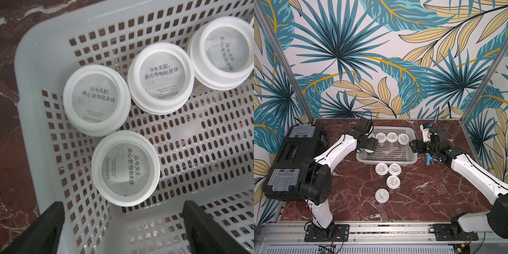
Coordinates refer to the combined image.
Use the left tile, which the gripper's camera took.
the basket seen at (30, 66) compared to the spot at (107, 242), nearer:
The basket seen at (30, 66).
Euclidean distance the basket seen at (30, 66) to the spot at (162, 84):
130 millimeters.
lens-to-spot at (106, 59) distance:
176 millimeters.
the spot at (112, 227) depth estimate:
190 millimeters.
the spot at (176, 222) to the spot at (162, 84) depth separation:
37 millimeters.
